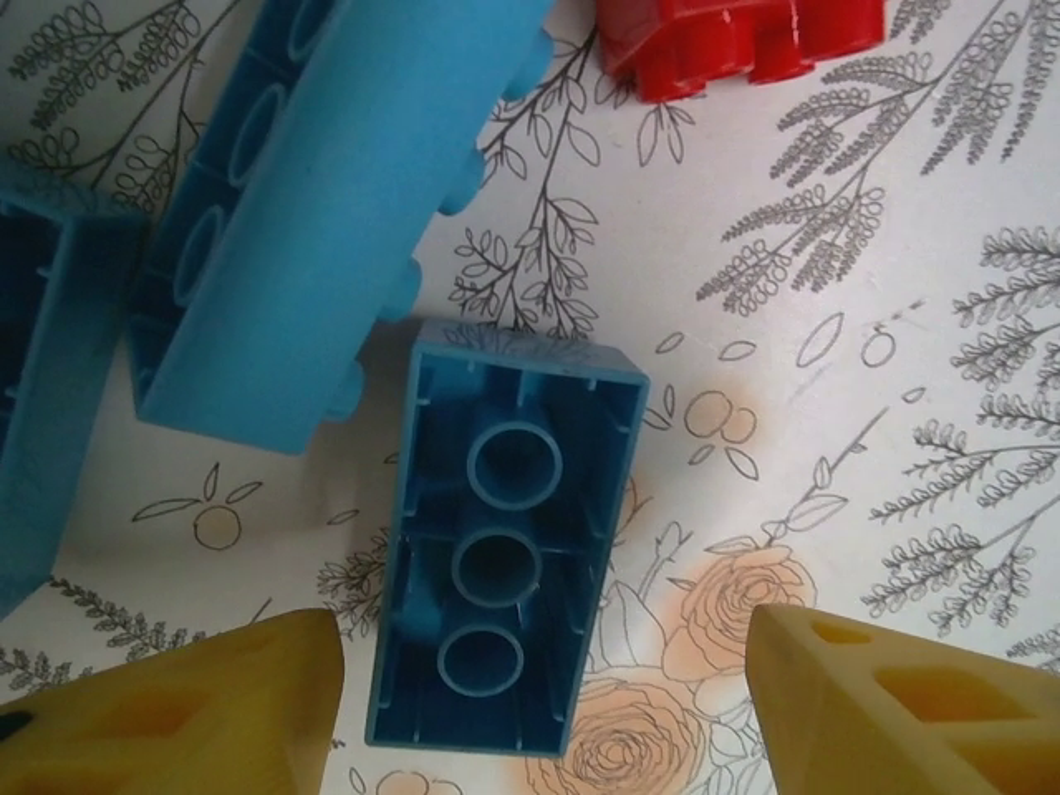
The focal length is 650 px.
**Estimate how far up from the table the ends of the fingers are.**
25 millimetres.

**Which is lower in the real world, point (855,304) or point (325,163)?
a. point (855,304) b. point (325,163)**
a

